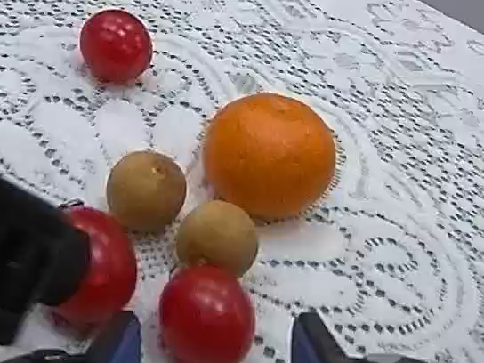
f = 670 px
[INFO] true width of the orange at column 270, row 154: 5 centimetres
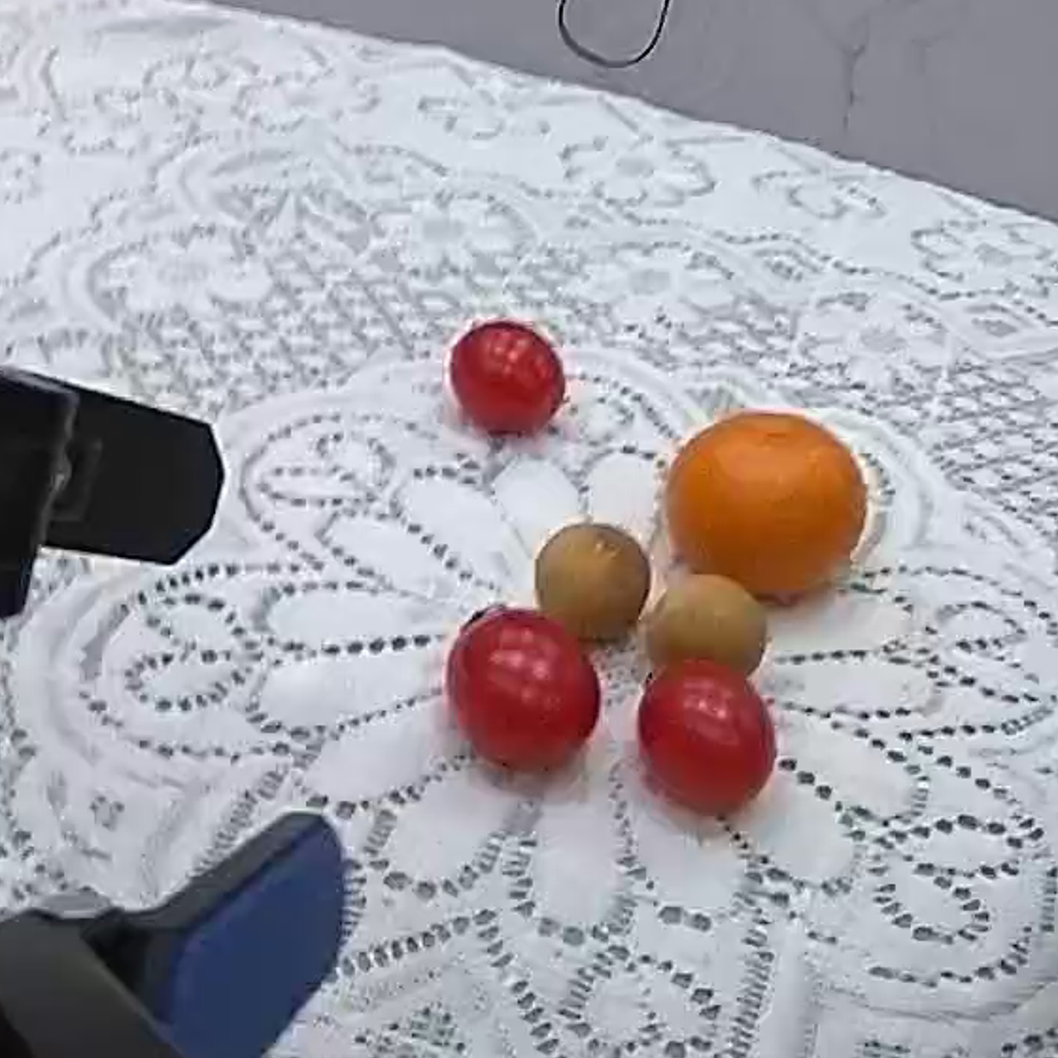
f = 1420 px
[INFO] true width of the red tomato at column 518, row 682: 3 centimetres
